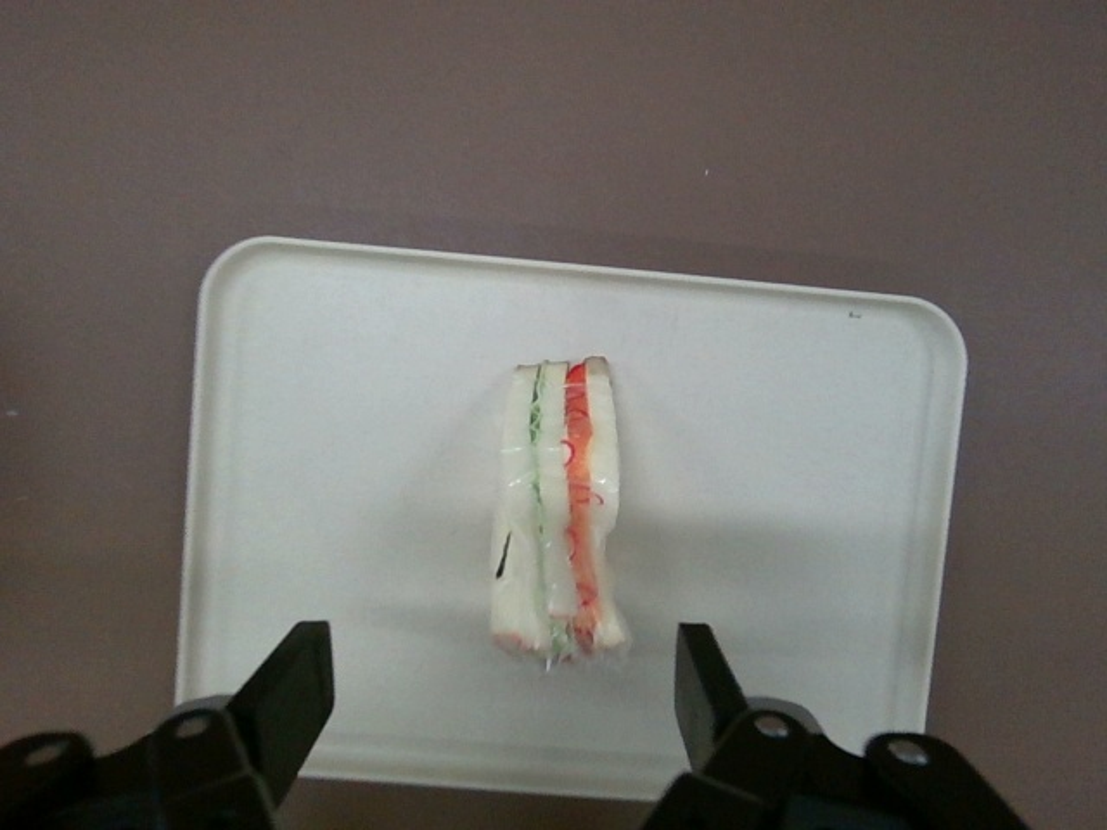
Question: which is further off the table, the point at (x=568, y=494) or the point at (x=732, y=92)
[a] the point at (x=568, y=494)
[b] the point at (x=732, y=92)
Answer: a

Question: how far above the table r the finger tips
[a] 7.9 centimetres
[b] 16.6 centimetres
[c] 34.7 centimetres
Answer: b

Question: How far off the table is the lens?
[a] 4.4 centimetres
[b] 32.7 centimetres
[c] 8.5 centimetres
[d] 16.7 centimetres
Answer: b

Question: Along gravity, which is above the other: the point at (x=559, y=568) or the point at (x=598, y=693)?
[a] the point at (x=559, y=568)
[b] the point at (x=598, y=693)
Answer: a

